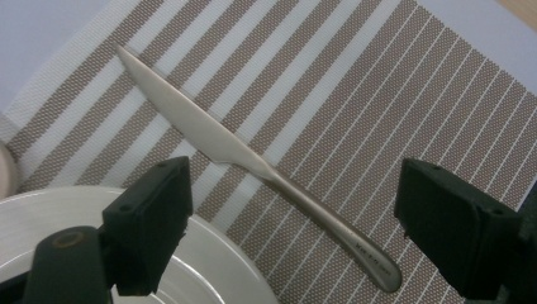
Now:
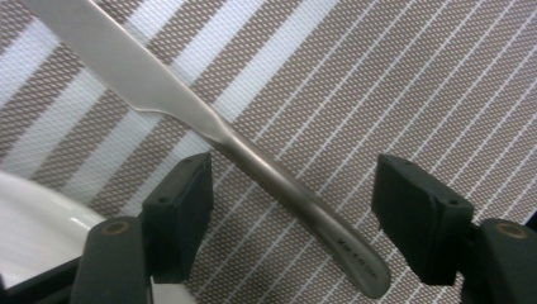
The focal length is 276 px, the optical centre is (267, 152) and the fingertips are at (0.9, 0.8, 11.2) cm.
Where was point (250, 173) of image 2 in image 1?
[289, 200]
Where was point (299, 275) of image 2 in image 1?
[331, 276]
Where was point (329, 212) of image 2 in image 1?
[347, 225]
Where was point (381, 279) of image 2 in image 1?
[393, 276]
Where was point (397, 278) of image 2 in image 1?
[407, 277]
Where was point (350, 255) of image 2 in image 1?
[366, 256]
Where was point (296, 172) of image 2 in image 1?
[321, 198]
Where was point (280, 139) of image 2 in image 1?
[308, 176]
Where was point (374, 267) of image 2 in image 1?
[386, 266]
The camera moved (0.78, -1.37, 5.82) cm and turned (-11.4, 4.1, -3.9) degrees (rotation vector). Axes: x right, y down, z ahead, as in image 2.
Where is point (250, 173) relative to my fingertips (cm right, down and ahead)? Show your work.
Same point in image 1: (289, 200)
Lens distortion: small
With the camera's turn undone = (289, 200) rotated by (11.4, -4.1, 3.9) degrees = (268, 145)
Parallax in y = 145 − 173 = -28 px
Pixels from centre = 145 − 152 = -7 px
Depth = (focal length × move down − pixels from centre × move ahead) / parallax = (276 × (-1.37) − (-7) × 5.82) / (-28) = (-378.12 − (-40.74)) / (-28) = -337.38 / (-28) = 12.0 cm
Right of the camera = (x − centre x) × depth / focal length = (250 − 267) × 12.0 / 276 = -0.7 cm
Down from the camera = (y − centre y) × depth / focal length = (173 − 152) × 12.0 / 276 = 0.9 cm
Offset = (right, down, depth) − fingertips = (-0.7, 0.9, 12.0) − (0.9, 0.8, 11.2) = (-1.6, 0.1, 0.8) cm
Would the fingertips close on that exact spot? maybe
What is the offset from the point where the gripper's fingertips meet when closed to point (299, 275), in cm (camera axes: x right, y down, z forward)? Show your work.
Same point in image 1: (331, 276)
Lens distortion: small
With the camera's turn undone = (331, 276) rotated by (11.4, -4.1, 3.9) degrees = (301, 217)
Parallax in y = 217 − 275 = -58 px
Pixels from centre = 217 − 152 = 65 px
Depth = (focal length × move down − pixels from centre × move ahead) / parallax = (276 × (-1.37) − 65 × 5.82) / (-58) = (-378.12 − 378.3) / (-58) = -756.42 / (-58) = 13.0 cm
Right of the camera = (x − centre x) × depth / focal length = (299 − 267) × 13.0 / 276 = 1.5 cm
Down from the camera = (y − centre y) × depth / focal length = (275 − 152) × 13.0 / 276 = 5.8 cm
Offset = (right, down, depth) − fingertips = (1.5, 5.8, 13.0) − (0.9, 0.8, 11.2) = (0.6, 5.0, 1.8) cm
Would the fingertips close on that exact spot? no
